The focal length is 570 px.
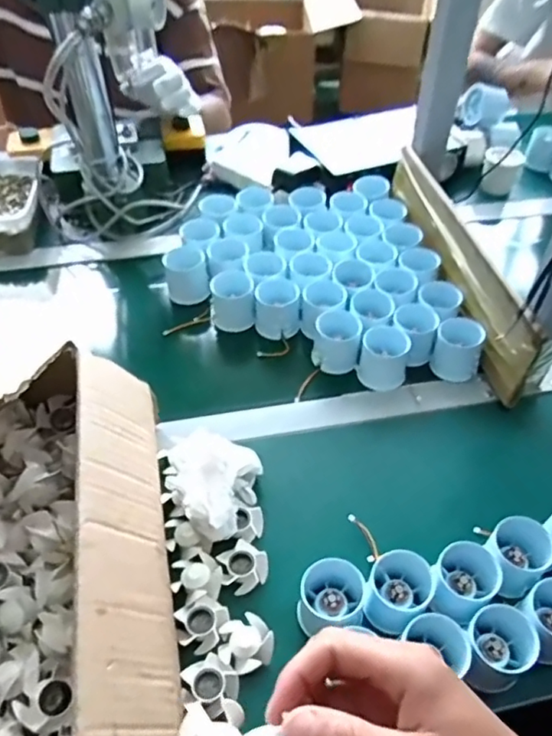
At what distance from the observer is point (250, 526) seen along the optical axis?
20.16 inches

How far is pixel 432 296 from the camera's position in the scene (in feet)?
2.30

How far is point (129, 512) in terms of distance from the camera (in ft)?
1.45

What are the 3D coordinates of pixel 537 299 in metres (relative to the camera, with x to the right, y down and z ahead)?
(0.256, -0.066, 0.562)

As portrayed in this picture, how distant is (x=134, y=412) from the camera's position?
20.92 inches

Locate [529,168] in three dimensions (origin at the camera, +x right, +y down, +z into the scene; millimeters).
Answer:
(455, -352, 1052)

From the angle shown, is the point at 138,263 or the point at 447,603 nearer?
the point at 447,603

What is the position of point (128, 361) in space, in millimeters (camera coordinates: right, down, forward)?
(-256, -9, 1018)

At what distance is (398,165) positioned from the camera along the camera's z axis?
86.6 cm

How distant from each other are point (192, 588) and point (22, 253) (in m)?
0.59

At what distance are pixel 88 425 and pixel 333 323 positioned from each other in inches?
12.76

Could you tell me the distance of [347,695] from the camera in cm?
28.8

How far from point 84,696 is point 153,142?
2.741 ft

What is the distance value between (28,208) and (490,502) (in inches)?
28.07

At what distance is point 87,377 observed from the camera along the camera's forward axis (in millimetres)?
499

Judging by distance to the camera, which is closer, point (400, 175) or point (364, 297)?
point (364, 297)

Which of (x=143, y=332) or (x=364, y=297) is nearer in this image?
(x=364, y=297)

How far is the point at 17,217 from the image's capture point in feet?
2.69

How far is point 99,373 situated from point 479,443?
0.41 meters

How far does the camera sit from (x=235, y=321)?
0.73 meters

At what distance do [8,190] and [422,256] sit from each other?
24.19 inches

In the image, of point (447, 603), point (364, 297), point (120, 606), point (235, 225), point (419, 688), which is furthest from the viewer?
point (235, 225)

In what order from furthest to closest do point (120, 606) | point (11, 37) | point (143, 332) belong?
point (11, 37), point (143, 332), point (120, 606)
